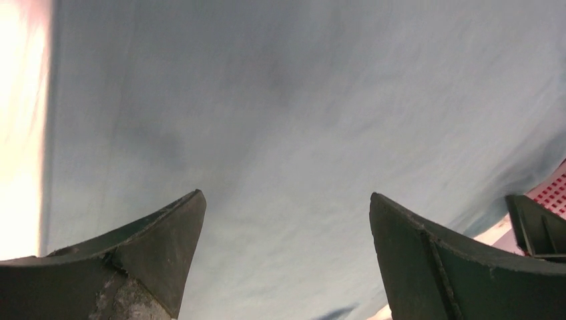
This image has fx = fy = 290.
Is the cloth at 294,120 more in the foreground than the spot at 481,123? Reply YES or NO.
YES
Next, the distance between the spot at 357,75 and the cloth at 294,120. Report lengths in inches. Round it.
2 inches
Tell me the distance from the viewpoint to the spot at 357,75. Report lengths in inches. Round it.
7 inches
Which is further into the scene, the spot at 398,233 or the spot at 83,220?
The spot at 83,220
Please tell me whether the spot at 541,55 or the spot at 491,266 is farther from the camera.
The spot at 541,55
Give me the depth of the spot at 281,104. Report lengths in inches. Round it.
7 inches
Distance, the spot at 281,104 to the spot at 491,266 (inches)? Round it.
5 inches
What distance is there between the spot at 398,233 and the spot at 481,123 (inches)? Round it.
10 inches
